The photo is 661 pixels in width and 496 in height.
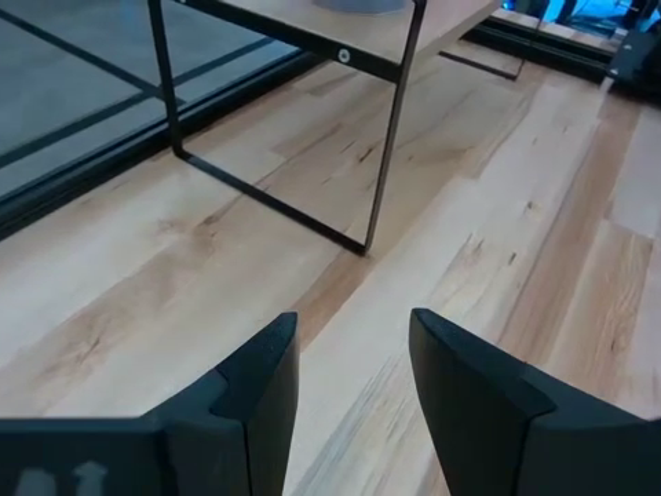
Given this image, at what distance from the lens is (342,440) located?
246mm

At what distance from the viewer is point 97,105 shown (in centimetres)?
196.9

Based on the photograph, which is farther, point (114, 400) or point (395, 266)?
point (395, 266)

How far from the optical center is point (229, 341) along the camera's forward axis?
28.0cm

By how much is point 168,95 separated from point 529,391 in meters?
0.38

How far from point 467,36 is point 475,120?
241 millimetres

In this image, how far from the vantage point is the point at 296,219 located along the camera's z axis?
0.36 m

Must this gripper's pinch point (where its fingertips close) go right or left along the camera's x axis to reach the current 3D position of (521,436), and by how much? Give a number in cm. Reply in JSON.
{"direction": "right", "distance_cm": 2.0}

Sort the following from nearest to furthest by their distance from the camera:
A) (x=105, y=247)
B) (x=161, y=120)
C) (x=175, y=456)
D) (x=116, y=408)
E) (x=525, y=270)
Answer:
(x=175, y=456)
(x=116, y=408)
(x=105, y=247)
(x=525, y=270)
(x=161, y=120)

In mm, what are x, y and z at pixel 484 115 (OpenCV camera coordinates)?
(176, -153, 520)

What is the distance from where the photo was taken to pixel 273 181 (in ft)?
1.29

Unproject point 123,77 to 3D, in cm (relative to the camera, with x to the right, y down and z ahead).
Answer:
(-102.9, -84.3, 216.4)

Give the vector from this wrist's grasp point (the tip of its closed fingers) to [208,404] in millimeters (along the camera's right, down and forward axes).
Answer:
(-22, 1, -49)

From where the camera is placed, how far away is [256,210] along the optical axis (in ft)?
1.20

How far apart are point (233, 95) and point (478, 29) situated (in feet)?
1.35

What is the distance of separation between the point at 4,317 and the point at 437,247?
308 millimetres

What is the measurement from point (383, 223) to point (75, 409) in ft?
0.83

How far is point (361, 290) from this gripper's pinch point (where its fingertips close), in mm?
212

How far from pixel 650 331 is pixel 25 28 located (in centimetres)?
313.9

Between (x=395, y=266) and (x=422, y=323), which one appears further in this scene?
(x=395, y=266)

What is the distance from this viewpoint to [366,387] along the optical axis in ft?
0.88

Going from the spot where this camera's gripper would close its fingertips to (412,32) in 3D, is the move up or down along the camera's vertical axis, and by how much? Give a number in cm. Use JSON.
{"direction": "up", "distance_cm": 13.0}

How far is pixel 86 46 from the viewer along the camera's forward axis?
235.9 centimetres

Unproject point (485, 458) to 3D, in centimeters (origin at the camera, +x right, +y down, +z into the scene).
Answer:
(2.4, 3.3, 7.0)

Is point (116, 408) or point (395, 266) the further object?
point (395, 266)

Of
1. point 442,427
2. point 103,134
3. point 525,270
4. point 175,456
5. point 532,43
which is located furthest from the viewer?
point 103,134

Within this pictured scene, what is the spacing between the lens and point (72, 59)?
2.23m
